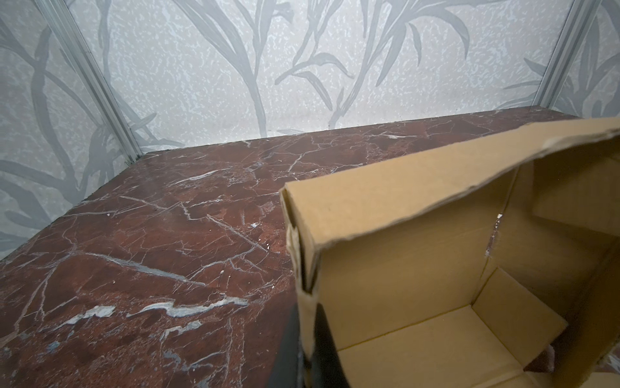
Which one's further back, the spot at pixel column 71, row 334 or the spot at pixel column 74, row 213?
spot at pixel column 74, row 213
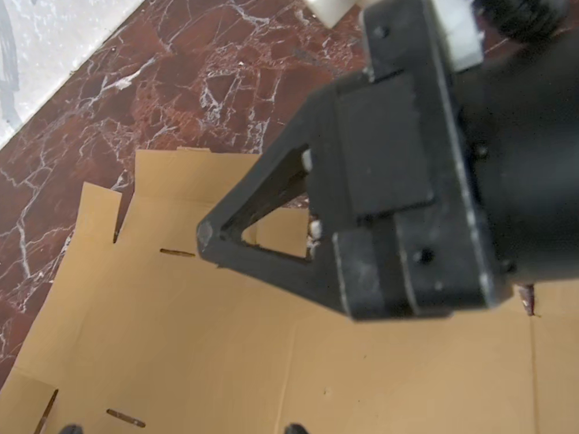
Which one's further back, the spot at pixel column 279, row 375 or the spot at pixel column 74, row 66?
spot at pixel column 74, row 66
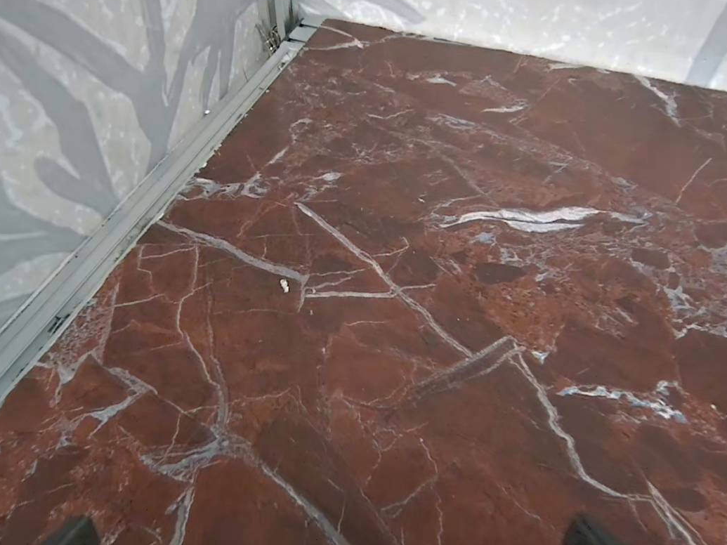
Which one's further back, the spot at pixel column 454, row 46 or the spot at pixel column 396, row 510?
spot at pixel column 454, row 46
